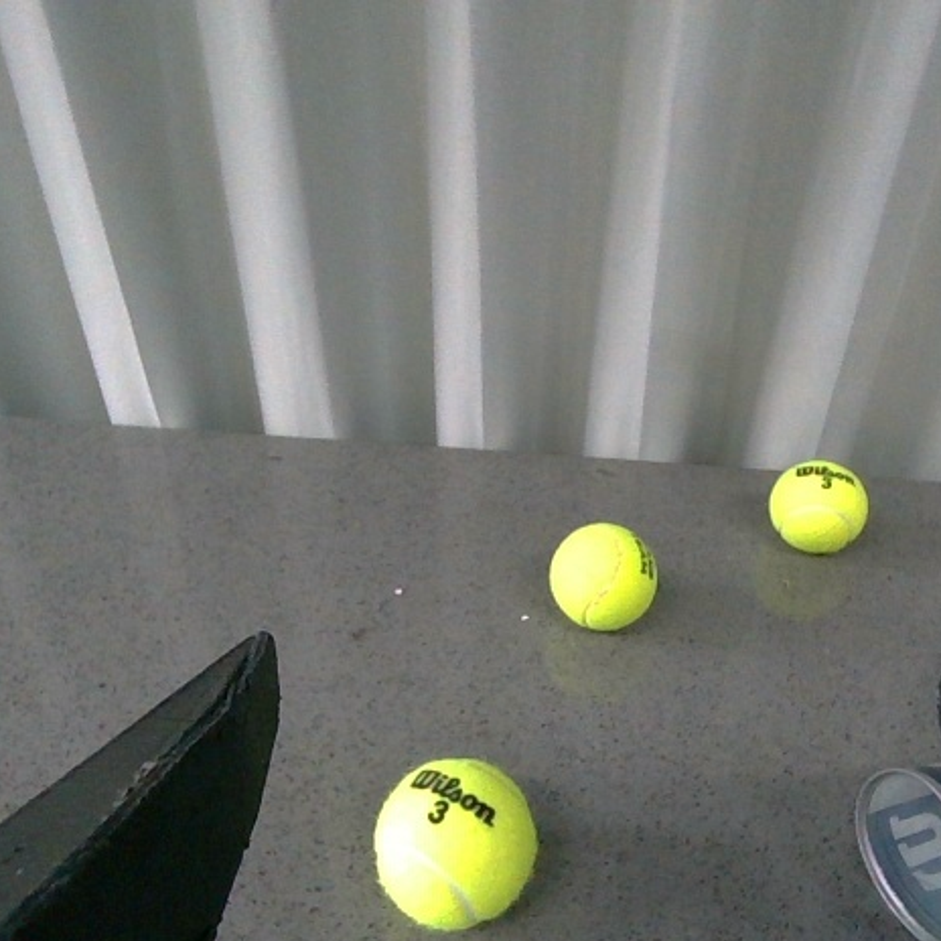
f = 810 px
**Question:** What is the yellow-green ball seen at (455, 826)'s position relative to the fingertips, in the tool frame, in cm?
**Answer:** 3.8 centimeters to the left; 20.2 centimeters down; 13.4 centimeters forward.

